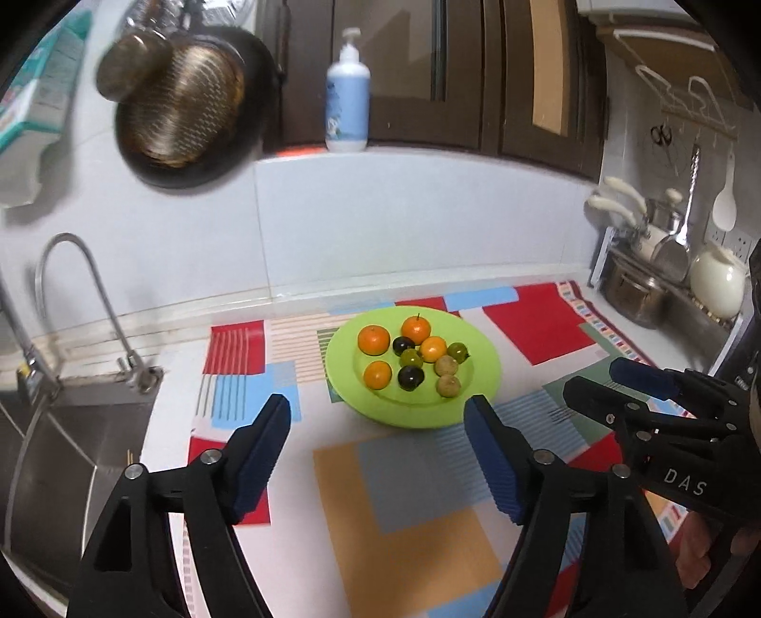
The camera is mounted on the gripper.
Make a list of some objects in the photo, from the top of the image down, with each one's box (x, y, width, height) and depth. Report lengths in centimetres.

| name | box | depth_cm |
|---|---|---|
| metal faucet | [35, 232, 124, 161] | 30.7 |
| green plate | [325, 306, 176, 122] | 30.2 |
| orange fruit | [400, 314, 31, 31] | 38.0 |
| orange fruit | [358, 325, 32, 31] | 36.5 |
| orange fruit | [419, 336, 28, 27] | 35.5 |
| dark purple fruit | [392, 336, 23, 20] | 36.5 |
| green fruit | [447, 342, 22, 22] | 35.5 |
| green fruit | [400, 348, 23, 19] | 34.3 |
| green fruit | [434, 355, 25, 21] | 33.4 |
| orange fruit | [363, 360, 29, 30] | 32.3 |
| dark purple fruit | [398, 366, 27, 26] | 32.0 |
| green fruit | [436, 375, 25, 23] | 31.1 |

